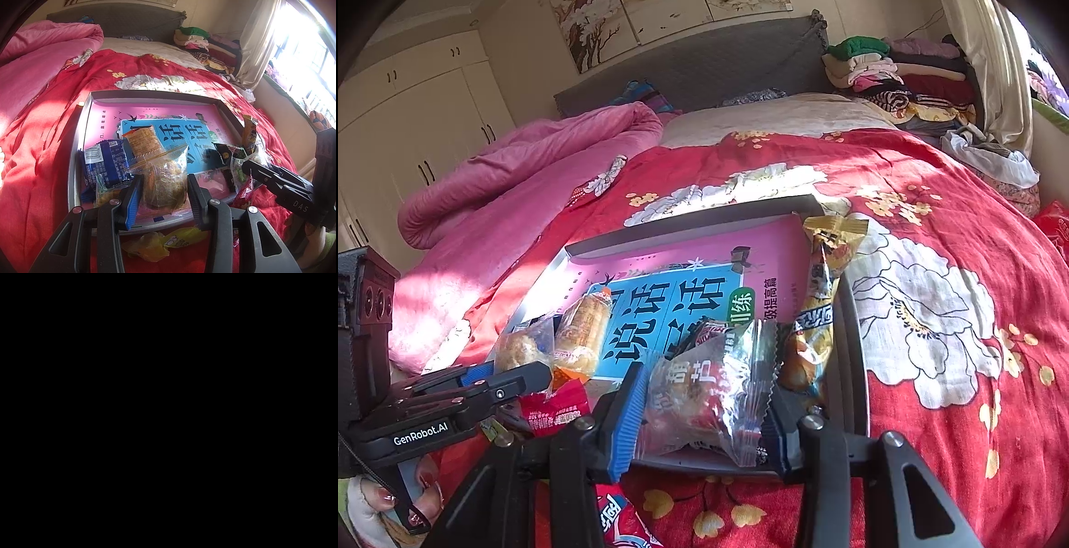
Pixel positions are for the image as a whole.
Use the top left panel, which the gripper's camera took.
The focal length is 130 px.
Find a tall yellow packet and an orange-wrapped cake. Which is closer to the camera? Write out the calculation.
Tall yellow packet: pixel (250, 132), depth ~ 20.9 cm
Orange-wrapped cake: pixel (145, 143), depth ~ 16.3 cm
Depths: 16.3 < 20.9
Answer: orange-wrapped cake
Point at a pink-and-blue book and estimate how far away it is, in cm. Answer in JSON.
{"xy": [180, 134], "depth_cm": 22.1}
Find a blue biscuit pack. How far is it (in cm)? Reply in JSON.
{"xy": [105, 162], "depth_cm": 13.2}
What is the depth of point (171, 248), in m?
0.109
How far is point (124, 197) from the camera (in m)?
0.081
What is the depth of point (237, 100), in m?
0.450
